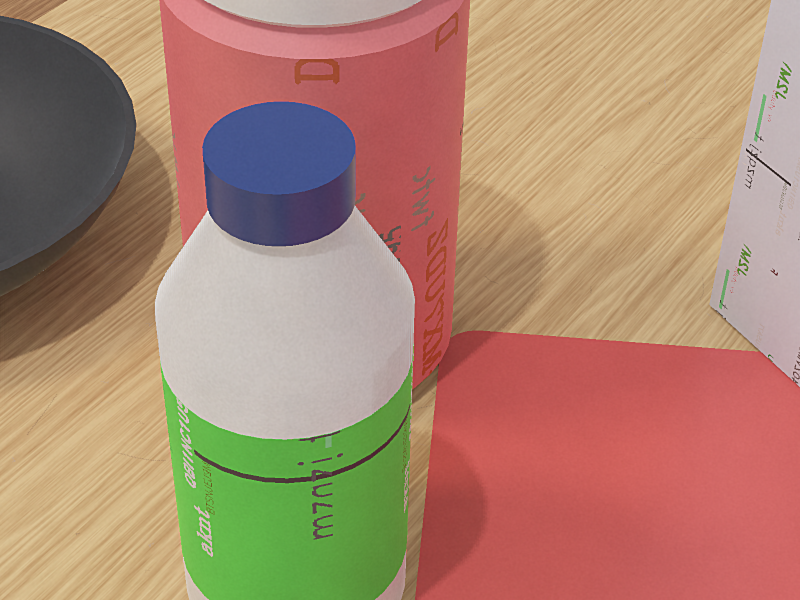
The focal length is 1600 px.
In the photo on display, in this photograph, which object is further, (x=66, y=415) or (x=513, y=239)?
(x=513, y=239)

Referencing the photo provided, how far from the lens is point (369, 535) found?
0.363 meters

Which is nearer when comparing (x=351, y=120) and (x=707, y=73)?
(x=351, y=120)

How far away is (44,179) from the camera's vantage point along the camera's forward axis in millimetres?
509

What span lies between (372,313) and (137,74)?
0.267 metres

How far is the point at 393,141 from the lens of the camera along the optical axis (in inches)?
14.98

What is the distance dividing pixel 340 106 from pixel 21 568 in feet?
0.472

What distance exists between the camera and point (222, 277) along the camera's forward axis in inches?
12.58

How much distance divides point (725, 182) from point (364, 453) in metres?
0.227

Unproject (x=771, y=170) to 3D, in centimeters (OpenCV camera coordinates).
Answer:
(10.0, -3.5, 43.2)

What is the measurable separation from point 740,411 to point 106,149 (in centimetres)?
20.6

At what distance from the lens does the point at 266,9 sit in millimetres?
354

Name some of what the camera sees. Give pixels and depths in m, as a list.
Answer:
- bottle (287, 371): 0.321 m

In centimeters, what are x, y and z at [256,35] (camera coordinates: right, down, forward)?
(-3.2, -5.9, 36.0)

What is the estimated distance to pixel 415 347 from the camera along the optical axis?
1.424 ft

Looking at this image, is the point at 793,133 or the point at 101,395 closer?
the point at 793,133

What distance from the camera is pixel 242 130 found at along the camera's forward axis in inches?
12.50

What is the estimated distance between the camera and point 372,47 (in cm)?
36.0
